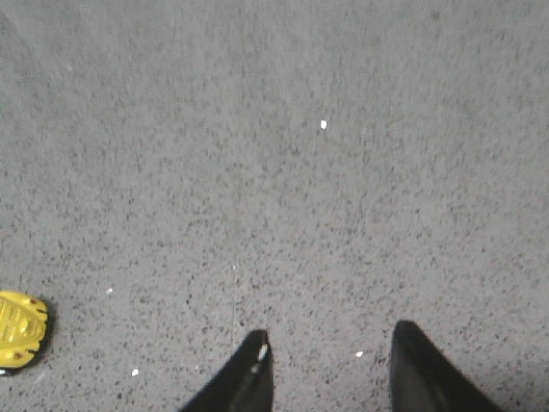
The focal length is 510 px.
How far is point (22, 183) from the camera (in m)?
0.377
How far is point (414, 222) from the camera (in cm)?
32.6
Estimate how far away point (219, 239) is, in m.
0.334
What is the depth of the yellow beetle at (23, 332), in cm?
29.8
